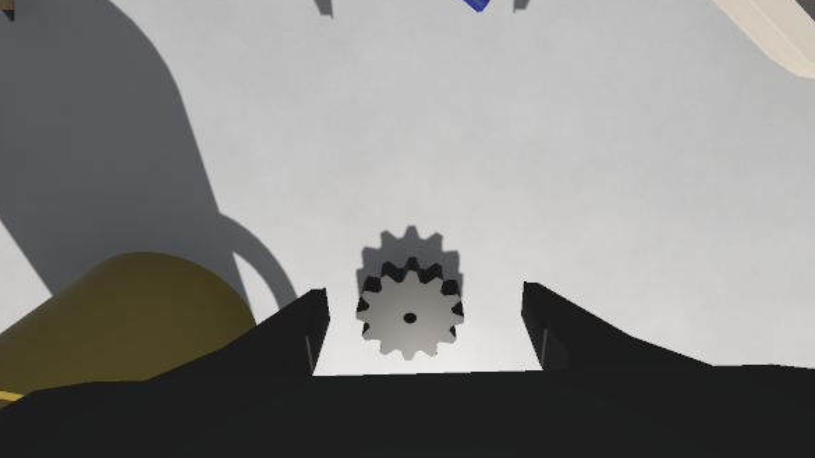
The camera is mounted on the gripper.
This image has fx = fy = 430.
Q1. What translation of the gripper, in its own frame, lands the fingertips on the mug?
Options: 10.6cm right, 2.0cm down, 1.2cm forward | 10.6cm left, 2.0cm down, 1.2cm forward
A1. 10.6cm left, 2.0cm down, 1.2cm forward

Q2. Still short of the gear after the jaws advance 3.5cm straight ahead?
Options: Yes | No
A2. Yes

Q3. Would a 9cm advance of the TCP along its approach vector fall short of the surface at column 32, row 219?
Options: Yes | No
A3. No

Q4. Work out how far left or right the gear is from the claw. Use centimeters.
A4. 0.7cm left

